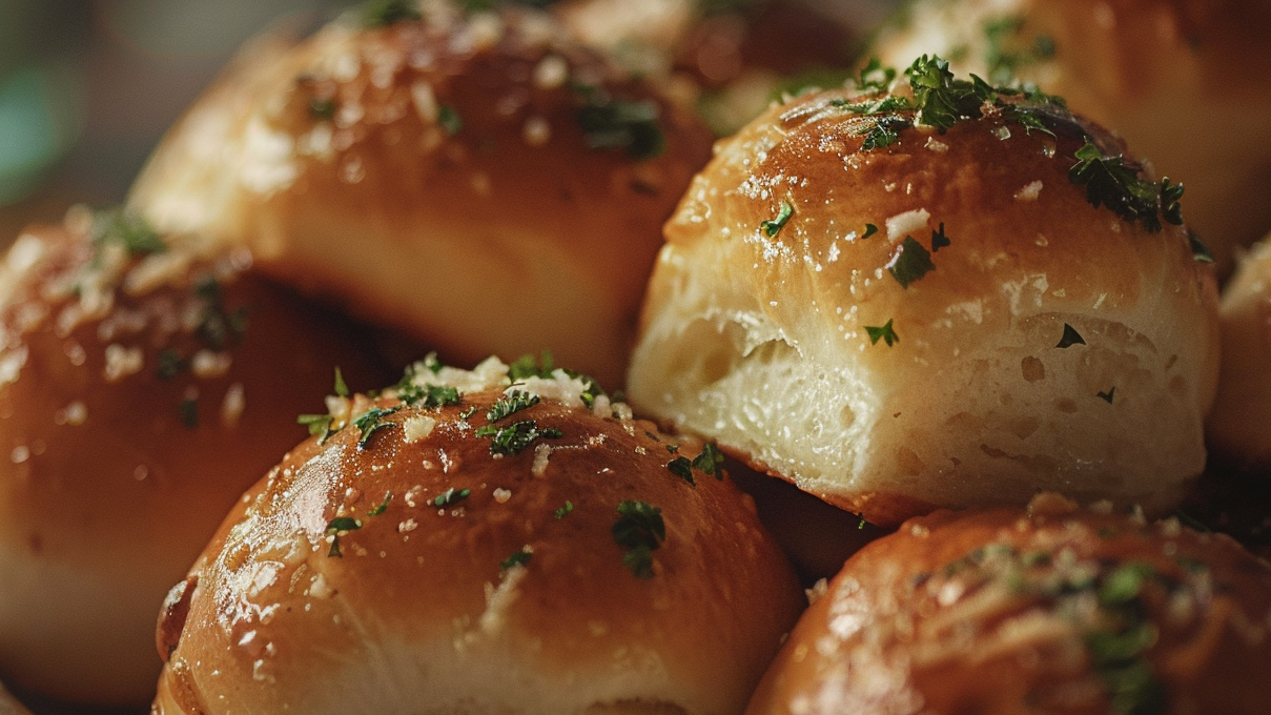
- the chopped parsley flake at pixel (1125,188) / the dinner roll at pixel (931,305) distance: 3 cm
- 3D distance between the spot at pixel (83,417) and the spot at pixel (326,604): 7 cm
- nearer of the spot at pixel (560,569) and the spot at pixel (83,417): The spot at pixel (560,569)
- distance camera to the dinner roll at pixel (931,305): 22 cm
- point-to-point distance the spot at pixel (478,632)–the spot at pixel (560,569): 1 cm
